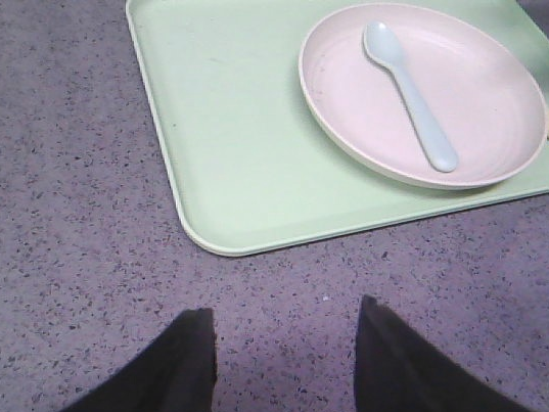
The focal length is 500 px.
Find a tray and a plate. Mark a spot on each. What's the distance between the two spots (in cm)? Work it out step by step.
Tray: at (260, 179), depth ≈ 35.0 cm
Plate: at (485, 99), depth ≈ 42.6 cm
Gap across the image ≈ 20.0 cm
Depth gap = 42.6 − 35.0 = 7.6 cm
Total distance = √(gap across the image² + depth gap²) = √(20.0² + 7.6²) = 21.4 cm
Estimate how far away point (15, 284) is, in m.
0.282
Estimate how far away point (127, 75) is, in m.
0.386
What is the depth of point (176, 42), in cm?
41.2
